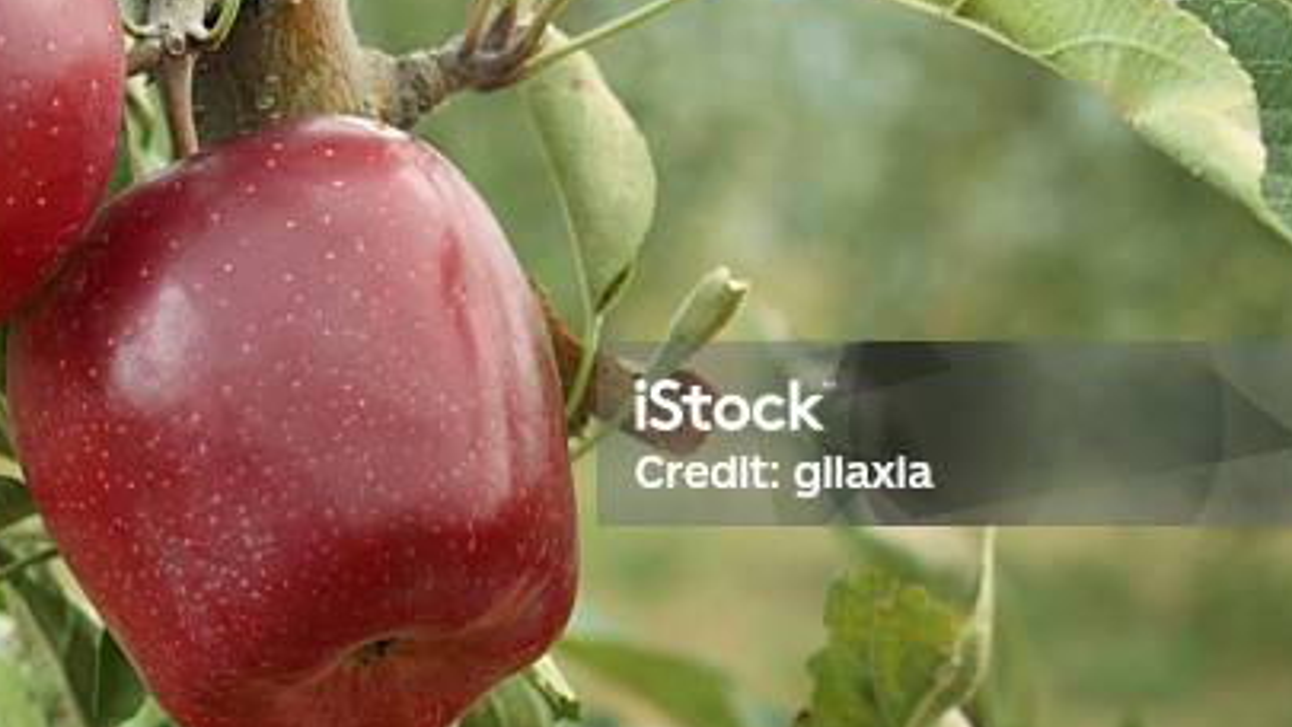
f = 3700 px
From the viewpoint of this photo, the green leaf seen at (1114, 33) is 45.7 cm away.
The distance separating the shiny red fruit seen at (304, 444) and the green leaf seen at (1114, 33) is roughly 11.8 cm.
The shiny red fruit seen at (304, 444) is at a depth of 48.7 cm.
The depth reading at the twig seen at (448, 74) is 54.6 cm.
